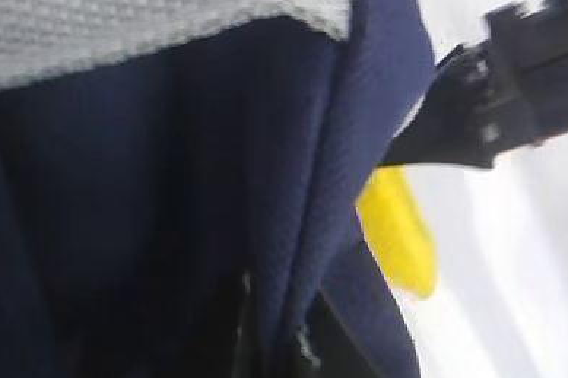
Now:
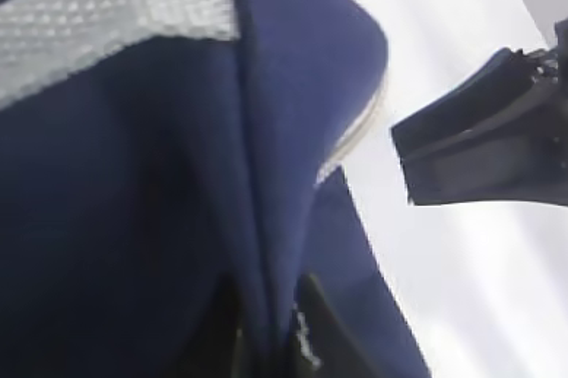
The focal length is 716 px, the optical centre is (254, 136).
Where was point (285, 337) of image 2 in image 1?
on the gripper
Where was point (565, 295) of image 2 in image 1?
out of view
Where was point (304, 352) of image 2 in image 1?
on the gripper
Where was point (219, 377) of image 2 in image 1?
on the gripper
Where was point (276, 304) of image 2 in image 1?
on the gripper
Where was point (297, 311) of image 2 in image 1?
on the gripper
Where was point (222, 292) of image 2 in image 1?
on the gripper
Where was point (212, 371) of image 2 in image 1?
on the gripper
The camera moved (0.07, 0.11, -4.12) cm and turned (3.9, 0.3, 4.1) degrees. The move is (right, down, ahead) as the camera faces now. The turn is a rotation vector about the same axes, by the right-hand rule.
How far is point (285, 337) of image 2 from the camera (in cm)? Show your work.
In image 1: it moves with the camera, so can't triangulate
Depth by eye ≈ 9.5 cm
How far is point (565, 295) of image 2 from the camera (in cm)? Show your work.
In image 1: out of view, so can't triangulate
Depth by eye ≈ 68.9 cm
